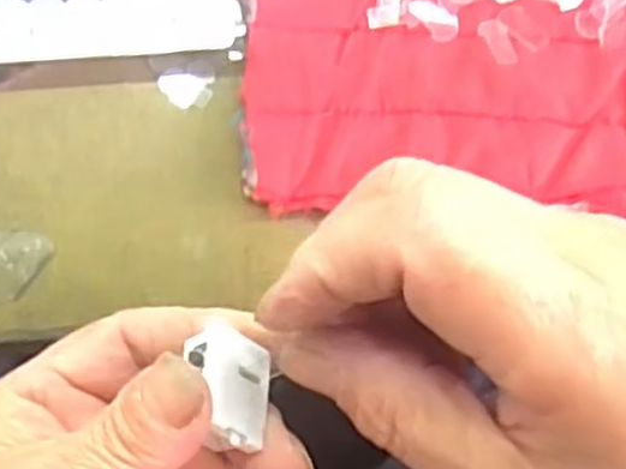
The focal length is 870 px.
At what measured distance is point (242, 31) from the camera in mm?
286

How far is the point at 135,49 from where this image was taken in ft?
0.914

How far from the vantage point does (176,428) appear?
186 millimetres

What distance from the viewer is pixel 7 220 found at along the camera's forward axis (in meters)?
0.257

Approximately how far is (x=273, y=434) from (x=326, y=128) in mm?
114

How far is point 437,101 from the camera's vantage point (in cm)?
29.3

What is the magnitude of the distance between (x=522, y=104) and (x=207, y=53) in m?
0.101

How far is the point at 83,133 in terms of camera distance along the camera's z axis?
0.885 feet

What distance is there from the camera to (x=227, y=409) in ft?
0.643

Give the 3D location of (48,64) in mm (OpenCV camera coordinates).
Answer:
(-87, -56, 273)

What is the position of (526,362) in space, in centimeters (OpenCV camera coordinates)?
(3.4, 2.2, 15.9)

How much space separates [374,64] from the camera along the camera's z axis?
0.292m

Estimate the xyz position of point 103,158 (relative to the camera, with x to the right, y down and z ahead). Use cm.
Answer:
(-6.8, -2.4, 26.9)

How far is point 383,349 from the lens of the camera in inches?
7.47
